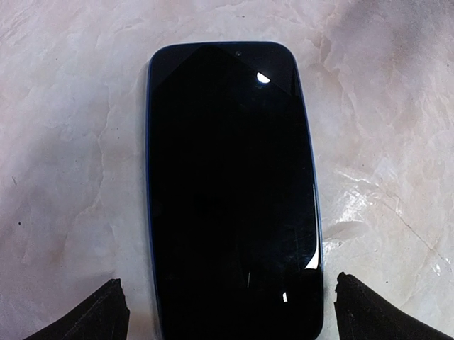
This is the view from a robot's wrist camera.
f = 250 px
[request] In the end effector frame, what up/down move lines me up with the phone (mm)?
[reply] up: 30 millimetres
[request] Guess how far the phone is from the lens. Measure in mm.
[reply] 99 millimetres
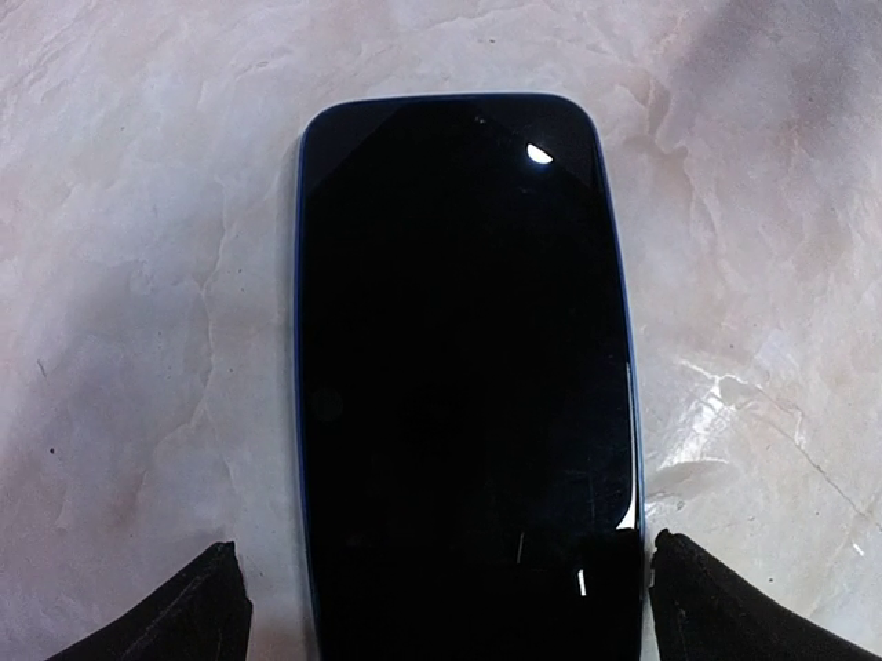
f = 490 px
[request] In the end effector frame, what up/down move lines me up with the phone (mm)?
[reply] up: 28 millimetres
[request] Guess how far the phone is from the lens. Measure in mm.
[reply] 102 millimetres
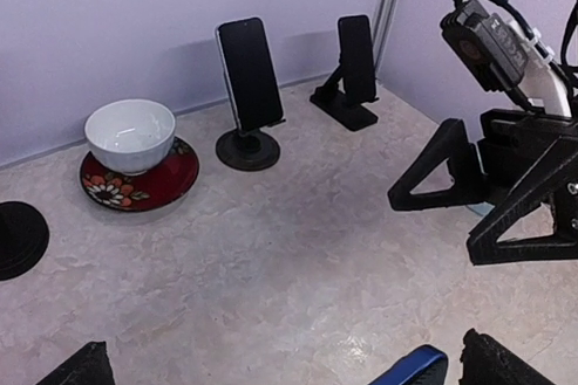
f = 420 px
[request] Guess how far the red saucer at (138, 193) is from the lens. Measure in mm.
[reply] 498 millimetres
